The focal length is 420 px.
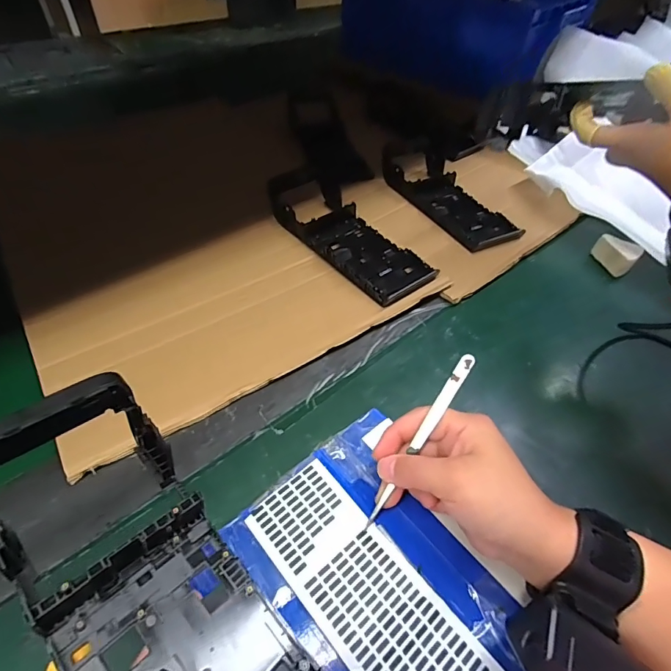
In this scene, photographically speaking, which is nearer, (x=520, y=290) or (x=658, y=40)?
(x=520, y=290)

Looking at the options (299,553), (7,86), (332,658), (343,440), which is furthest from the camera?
(7,86)

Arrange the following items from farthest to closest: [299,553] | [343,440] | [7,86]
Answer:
1. [7,86]
2. [343,440]
3. [299,553]

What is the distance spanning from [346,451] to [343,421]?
3.4cm

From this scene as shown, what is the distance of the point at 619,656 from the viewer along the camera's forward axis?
212 millimetres

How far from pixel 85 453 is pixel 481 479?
0.28 m

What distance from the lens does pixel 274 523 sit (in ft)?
0.93

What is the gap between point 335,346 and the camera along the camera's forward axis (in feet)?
1.27

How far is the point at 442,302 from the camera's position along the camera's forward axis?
44.2cm

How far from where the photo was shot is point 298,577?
0.26 m

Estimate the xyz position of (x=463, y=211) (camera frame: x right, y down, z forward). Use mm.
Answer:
(165, -160, 548)

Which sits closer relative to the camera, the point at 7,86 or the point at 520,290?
the point at 520,290

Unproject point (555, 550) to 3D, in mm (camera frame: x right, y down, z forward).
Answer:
(117, 115, 226)

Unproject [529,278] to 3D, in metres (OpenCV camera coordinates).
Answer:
(0.222, -0.065, 0.486)

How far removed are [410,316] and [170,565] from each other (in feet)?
1.00

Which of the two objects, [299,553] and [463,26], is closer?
[299,553]

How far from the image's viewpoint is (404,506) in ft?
0.97

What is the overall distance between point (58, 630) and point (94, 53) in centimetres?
115.8

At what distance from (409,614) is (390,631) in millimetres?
15

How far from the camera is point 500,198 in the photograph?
1.964 ft

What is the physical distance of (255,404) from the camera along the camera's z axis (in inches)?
13.80

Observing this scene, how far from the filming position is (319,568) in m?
0.27

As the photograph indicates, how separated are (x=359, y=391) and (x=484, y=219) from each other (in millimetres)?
304
